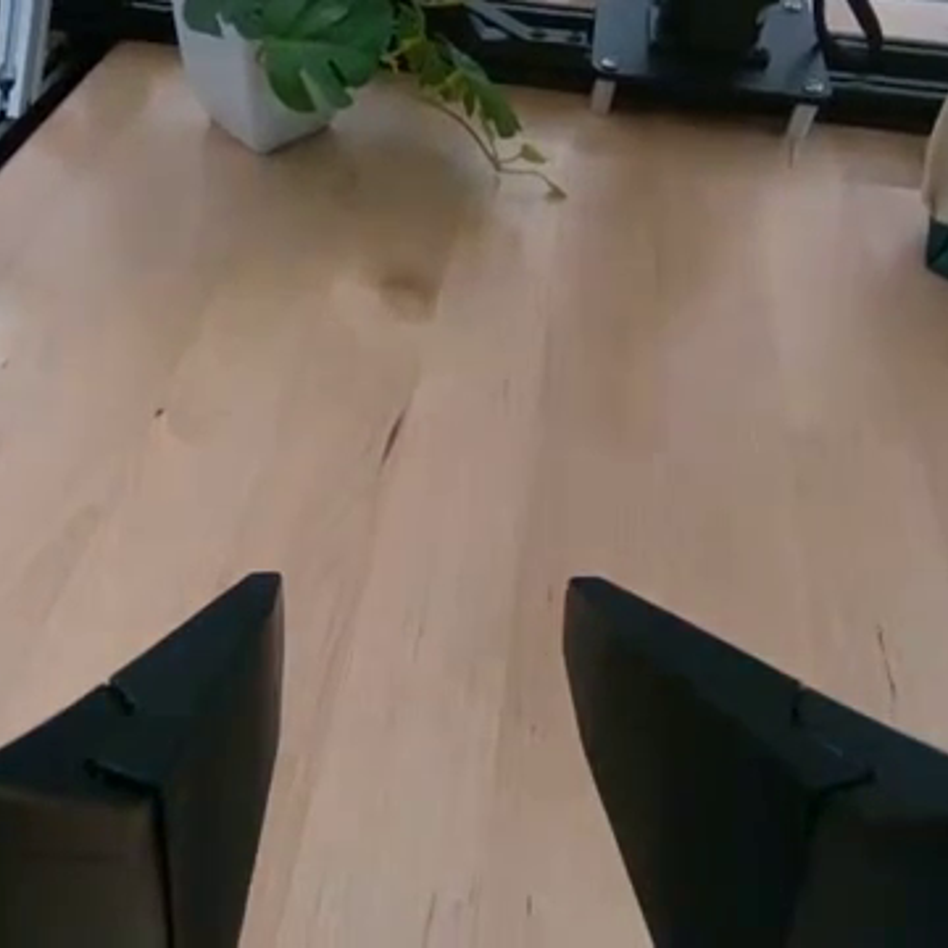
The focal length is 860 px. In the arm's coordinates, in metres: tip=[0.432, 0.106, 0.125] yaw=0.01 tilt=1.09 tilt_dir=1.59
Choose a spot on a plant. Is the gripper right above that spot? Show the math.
Plant: pixel (333, 40)
Going straight down, the gripper lands at: (402, 911)
Error right in the image ≈ -0.022 m
Error up in the image ≈ 0.297 m
Image right, in the arm's axes = (cos(yaw), sin(yaw)) = (cos(0.01), sin(0.01)) = (1.000, 0.010)
Image up, in the arm's axes = (-sin(yaw), cos(yaw)) = (-0.010, 1.000)
Move = error right × image right + error up × image up = -0.022 × (1.000, 0.010) + 0.297 × (-0.010, 1.000) = (-0.025, 0.297) m
New position = tip + move = (0.432, 0.106) + (-0.025, 0.297) = (0.407, 0.403) m
Length of the move = √((-0.025)² + 0.297²) = 0.298 m
Lined up (within 0.02 m)? 0.298 ≥ 0.02, so no
